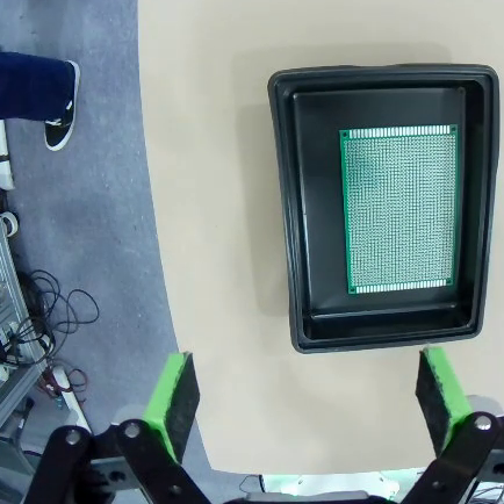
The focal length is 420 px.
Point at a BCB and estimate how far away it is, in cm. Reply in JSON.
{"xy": [400, 208], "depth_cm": 28.1}
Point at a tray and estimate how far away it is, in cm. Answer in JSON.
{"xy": [285, 203], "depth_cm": 24.9}
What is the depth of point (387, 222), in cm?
28.4
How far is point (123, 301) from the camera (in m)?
1.31
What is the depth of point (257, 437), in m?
0.36
